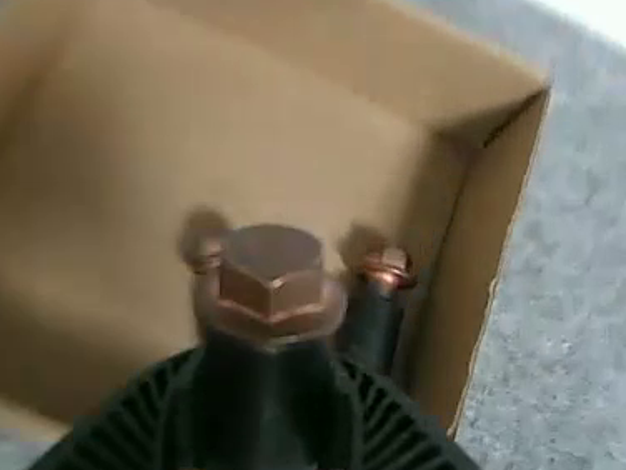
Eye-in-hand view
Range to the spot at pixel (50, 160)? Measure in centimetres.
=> 24.2 centimetres.
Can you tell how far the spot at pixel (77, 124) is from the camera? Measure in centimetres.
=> 24.7 centimetres.
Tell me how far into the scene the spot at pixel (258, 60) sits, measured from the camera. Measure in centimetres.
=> 26.7 centimetres.
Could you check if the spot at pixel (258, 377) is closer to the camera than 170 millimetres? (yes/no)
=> Yes.
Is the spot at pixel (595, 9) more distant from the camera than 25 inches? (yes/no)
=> No.
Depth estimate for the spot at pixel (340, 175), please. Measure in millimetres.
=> 262 millimetres.
